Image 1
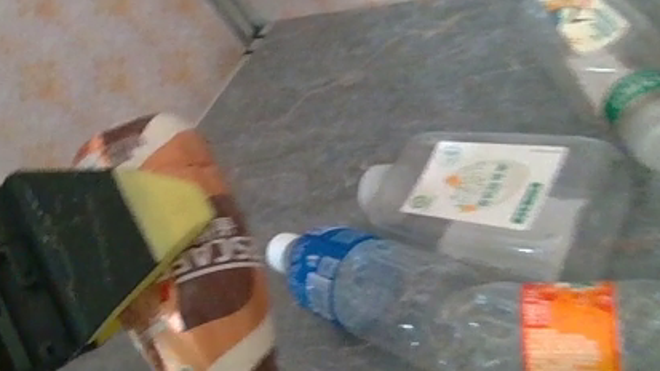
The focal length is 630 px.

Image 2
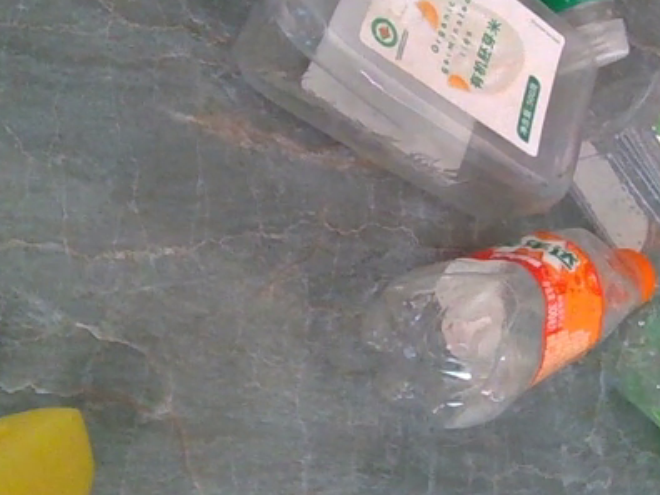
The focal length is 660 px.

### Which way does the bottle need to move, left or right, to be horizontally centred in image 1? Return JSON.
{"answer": "left"}

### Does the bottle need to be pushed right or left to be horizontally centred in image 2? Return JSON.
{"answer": "left"}

